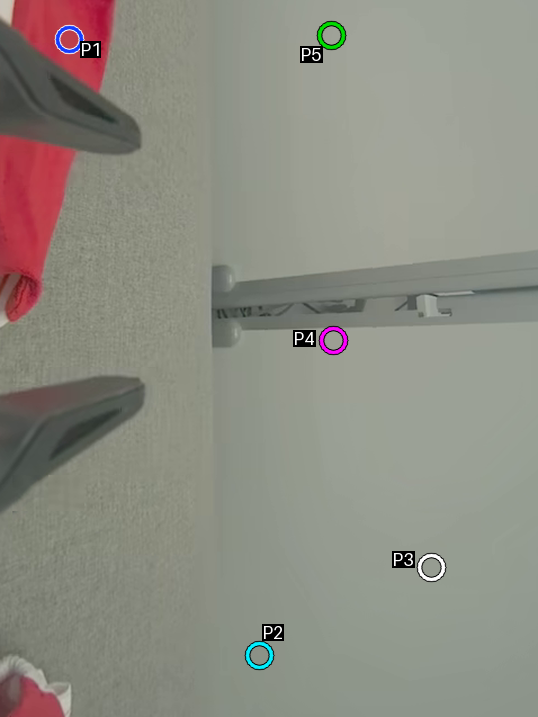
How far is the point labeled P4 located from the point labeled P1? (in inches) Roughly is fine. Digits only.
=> 21
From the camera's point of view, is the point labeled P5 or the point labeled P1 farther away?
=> point labeled P5
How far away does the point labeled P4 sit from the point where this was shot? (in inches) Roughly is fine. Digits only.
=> 28
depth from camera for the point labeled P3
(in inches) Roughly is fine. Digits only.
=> 26
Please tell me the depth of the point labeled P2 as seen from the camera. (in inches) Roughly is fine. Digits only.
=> 30
